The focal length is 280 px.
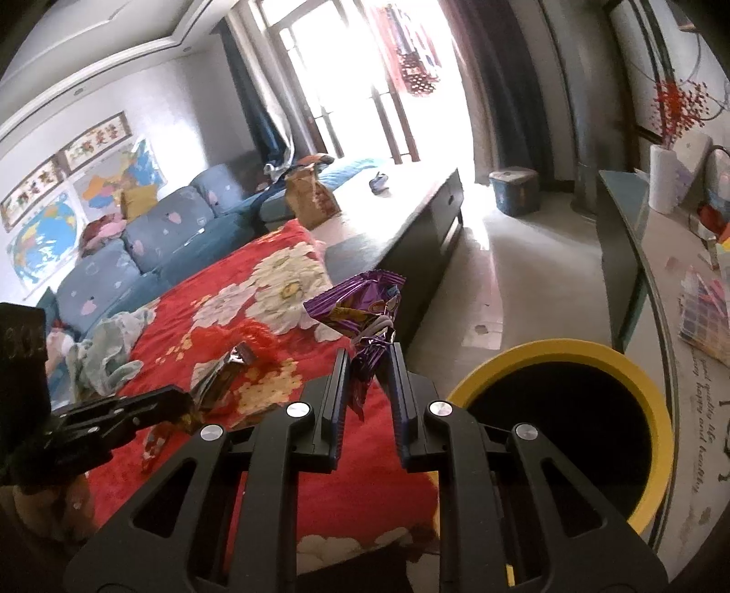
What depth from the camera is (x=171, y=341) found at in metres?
0.467

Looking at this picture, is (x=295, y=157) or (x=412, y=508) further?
(x=295, y=157)

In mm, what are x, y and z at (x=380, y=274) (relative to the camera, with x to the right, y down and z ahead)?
(9, -9, 159)

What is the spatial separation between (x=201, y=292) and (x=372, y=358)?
65.2 centimetres

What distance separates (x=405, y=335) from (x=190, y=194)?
268.7 cm

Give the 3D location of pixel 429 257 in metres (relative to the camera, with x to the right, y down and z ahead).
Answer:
(0.259, -0.132, 1.120)

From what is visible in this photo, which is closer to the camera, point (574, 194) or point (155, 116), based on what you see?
point (574, 194)

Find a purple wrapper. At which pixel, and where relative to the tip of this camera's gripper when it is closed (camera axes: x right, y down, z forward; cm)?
[361, 304], offset (-0.3, -2.9, 2.0)

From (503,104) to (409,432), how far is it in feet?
6.523

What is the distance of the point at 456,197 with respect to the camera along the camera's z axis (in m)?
1.418

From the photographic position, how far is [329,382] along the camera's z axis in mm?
96

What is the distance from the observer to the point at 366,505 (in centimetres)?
16.2

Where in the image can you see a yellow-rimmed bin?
(639, 379)

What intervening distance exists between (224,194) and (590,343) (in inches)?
125.26

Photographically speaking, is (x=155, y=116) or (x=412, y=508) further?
(x=155, y=116)

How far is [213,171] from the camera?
262.6 cm

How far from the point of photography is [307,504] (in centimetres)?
17.0

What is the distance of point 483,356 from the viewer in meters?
0.899

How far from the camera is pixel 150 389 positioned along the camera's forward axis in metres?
0.360
